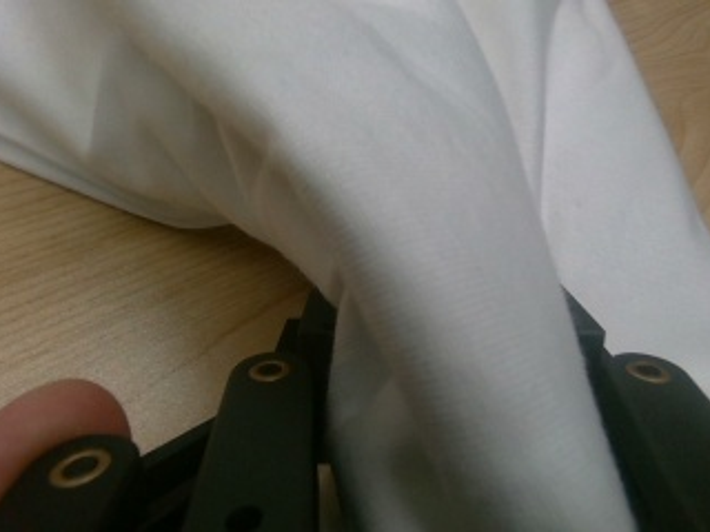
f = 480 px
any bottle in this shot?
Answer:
No, there's no bottle in view.
How much distance separates the camera from the table at (49, 289)?
Answer:
The distance from the camera to the table at (49, 289) is 106 mm.
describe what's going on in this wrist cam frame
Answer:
A piece of white fabric is bunched up between two black gripper jaws, with more of it spread out behind. It's over a light wood-grain surface. A fingertip is visible at the lower left, next to the gripper.
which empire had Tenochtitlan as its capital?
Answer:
the Aztec Empire
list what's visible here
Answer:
white cloth, black gripper jaws, fingertip, wood-grain surface
At what distance from the camera does the surface at (196, 256) appear?
Answer:
The camera is separated from the surface at (196, 256) by 119 mm.
The surface at (249, 437) vs the surface at (92, 258): is the first one farther from the camera? (yes/no)
Answer:
No
